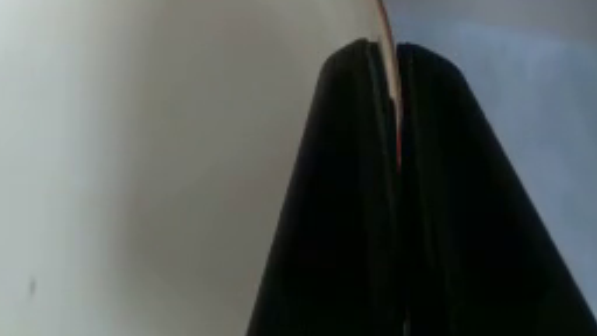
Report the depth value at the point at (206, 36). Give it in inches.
Its depth is about 6.4 in.
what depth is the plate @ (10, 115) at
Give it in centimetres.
17.6 cm from the camera.
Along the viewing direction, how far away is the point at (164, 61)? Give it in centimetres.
It's about 16.7 cm away.
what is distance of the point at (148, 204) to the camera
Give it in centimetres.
It's 16.8 cm away.
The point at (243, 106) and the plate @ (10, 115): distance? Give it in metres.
Somewhere around 0.056 m.
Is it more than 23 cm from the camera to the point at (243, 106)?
no
